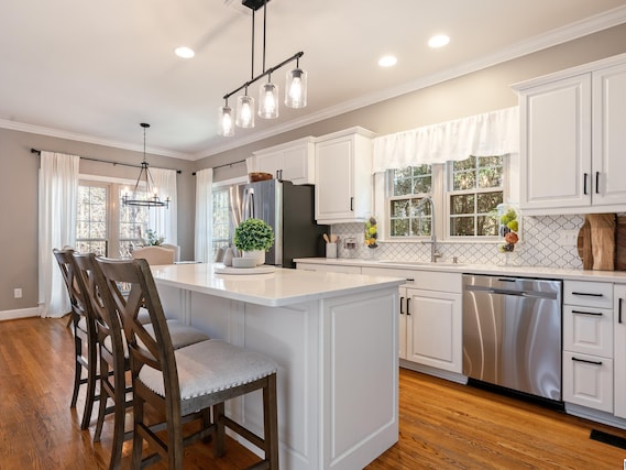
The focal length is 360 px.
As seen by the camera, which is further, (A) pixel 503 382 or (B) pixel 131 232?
(B) pixel 131 232

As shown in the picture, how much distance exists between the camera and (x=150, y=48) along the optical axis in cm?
295

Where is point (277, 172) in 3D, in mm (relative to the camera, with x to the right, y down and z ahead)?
(-455, -800, 4549)

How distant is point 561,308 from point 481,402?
32.8 inches

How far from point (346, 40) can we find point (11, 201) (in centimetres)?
495

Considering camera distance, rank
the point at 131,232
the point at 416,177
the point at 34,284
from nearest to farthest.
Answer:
the point at 416,177 < the point at 34,284 < the point at 131,232

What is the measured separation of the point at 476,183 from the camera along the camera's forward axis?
3337mm

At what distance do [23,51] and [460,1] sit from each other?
3480 millimetres

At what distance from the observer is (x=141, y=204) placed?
16.1ft

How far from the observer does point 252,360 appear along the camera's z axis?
1508 mm

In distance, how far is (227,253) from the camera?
2.52m

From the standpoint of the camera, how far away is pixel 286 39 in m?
2.84

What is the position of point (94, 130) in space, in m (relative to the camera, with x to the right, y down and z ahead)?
(-3.22, -1.54, 5.14)

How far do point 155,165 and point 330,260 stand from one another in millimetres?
4065

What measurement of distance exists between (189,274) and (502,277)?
213 centimetres

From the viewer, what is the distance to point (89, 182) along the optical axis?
18.1 ft

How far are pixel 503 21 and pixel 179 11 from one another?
2329 millimetres

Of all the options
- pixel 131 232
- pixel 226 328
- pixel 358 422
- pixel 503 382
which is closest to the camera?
pixel 358 422

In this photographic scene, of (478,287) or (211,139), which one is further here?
(211,139)

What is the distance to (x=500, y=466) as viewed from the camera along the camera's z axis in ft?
6.00

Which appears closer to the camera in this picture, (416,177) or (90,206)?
(416,177)

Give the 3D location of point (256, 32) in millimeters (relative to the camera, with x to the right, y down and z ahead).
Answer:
(-436, -1562, 2744)

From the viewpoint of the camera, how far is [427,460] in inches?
73.0
